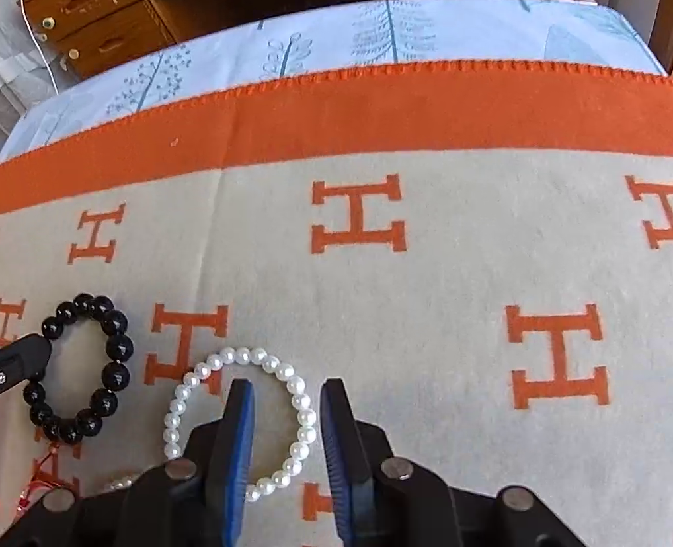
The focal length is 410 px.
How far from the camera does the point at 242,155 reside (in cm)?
23.1

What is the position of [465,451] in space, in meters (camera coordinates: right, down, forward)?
(0.053, 0.069, 0.143)

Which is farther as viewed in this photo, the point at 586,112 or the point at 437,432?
the point at 586,112

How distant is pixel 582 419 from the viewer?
0.14 metres

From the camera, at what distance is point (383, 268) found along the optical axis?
0.18 meters

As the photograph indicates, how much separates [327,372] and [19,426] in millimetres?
206

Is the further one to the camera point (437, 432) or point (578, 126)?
point (578, 126)

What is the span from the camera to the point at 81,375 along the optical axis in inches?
7.59

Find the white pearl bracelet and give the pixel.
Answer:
(304, 419)

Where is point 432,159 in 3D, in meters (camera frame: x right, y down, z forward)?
(0.051, -0.059, 0.202)

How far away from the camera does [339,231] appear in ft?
0.64

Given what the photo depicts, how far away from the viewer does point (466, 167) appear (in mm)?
196

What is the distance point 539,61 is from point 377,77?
113 millimetres

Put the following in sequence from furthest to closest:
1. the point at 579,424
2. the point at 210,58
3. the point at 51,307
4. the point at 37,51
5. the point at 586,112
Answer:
the point at 37,51
the point at 210,58
the point at 51,307
the point at 586,112
the point at 579,424

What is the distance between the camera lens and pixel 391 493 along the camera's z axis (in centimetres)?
7.3

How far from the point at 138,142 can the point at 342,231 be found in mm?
180

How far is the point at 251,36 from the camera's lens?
0.29m

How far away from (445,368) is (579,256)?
3.27 inches
